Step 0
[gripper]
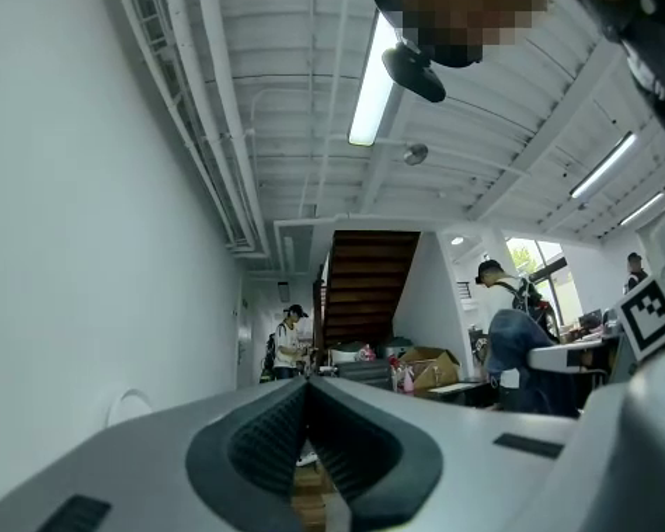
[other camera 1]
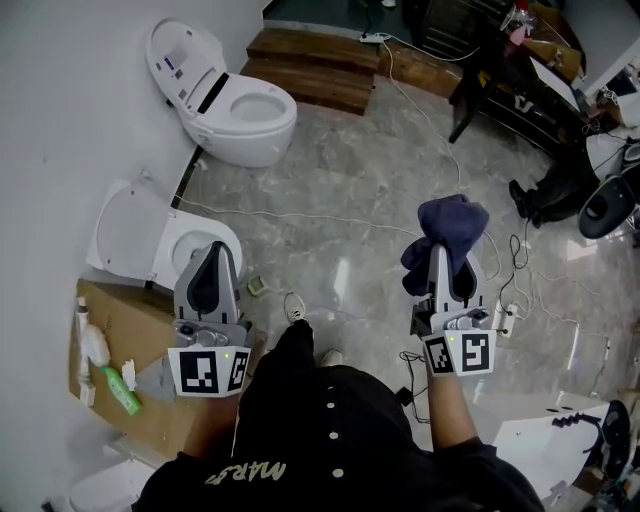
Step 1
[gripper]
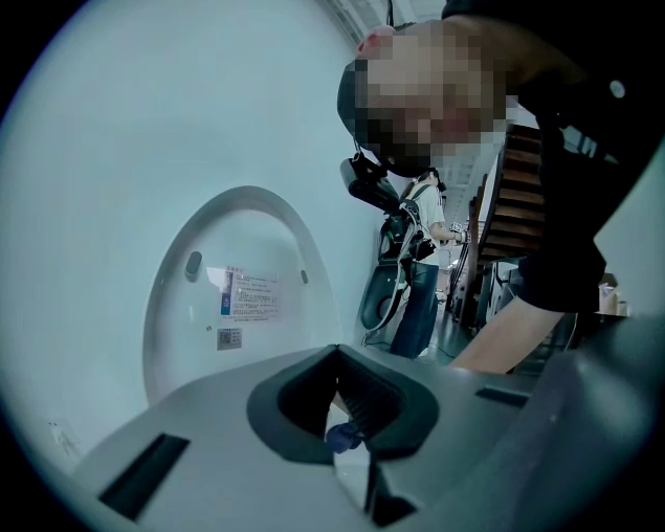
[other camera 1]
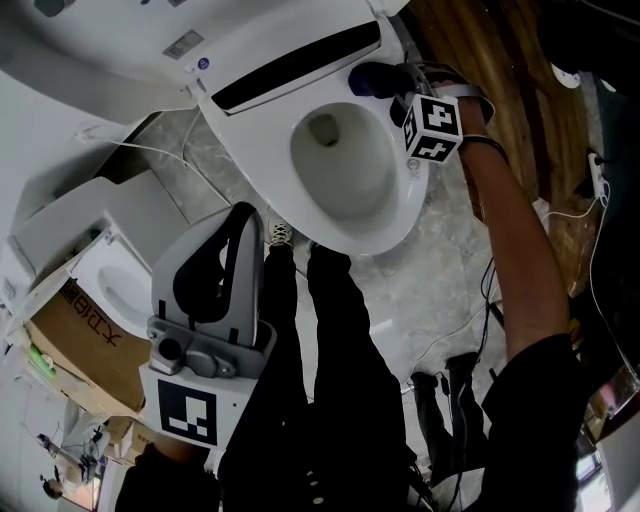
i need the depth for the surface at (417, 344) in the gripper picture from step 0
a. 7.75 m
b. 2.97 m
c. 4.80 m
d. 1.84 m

b

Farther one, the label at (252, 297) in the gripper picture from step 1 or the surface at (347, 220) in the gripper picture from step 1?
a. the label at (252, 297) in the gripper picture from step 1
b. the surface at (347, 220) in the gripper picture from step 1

b

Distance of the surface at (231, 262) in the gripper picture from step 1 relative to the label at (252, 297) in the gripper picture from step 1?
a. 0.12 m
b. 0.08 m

b

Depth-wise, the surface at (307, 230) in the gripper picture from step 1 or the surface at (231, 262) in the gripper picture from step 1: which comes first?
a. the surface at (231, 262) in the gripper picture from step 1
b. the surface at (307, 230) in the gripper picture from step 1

a

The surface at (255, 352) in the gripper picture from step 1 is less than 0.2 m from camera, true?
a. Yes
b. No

b

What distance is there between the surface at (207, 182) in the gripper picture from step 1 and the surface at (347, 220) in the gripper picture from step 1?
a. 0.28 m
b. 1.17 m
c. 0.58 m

c

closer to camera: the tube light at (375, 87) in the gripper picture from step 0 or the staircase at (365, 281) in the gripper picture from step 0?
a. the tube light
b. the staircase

a

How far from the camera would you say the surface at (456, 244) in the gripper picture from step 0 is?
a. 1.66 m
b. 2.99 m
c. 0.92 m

b

